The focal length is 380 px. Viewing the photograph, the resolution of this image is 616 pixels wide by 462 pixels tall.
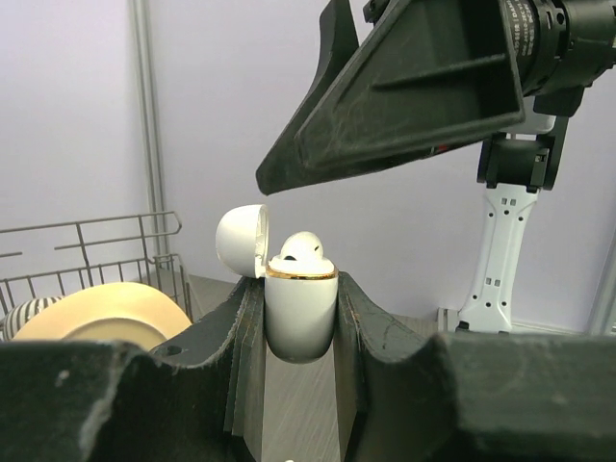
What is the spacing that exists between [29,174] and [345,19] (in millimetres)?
703

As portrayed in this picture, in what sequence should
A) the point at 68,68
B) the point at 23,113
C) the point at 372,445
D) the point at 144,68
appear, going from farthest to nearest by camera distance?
the point at 144,68 > the point at 68,68 > the point at 23,113 > the point at 372,445

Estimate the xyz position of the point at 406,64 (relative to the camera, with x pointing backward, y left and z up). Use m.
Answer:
(-0.131, -0.034, 0.059)

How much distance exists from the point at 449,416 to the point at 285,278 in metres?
0.073

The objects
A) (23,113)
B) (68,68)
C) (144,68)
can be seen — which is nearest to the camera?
(23,113)

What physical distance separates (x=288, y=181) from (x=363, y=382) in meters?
0.134

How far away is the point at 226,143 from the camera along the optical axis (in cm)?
86.7

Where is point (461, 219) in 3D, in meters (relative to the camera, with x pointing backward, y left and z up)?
(-0.748, -0.303, 0.026)

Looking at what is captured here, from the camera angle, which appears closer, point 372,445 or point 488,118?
point 372,445

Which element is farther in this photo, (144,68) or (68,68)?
(144,68)

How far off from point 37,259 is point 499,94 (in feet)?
2.704

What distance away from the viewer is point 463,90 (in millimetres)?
138

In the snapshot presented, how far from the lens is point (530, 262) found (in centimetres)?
73.8

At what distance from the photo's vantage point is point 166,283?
91.2 cm

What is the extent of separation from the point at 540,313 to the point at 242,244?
2.720 ft

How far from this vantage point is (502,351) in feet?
0.110

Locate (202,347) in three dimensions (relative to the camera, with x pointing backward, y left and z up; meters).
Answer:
(-0.075, 0.021, -0.023)

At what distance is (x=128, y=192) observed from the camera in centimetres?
89.6

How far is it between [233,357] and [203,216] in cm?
90.9

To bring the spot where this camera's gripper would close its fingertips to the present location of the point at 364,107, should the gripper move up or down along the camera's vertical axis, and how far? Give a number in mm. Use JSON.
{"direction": "up", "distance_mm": 60}

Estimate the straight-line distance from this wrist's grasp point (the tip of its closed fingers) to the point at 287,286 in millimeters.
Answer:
45

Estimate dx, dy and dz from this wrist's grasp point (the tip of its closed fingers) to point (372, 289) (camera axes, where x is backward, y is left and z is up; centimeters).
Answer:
(-70.0, -14.7, -10.8)

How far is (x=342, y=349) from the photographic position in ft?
0.320

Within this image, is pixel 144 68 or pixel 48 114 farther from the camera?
pixel 144 68

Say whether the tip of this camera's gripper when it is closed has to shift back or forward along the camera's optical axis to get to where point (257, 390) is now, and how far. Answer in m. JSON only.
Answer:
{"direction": "back", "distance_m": 0.046}

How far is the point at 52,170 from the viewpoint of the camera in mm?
713

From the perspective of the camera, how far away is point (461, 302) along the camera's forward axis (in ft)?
2.597
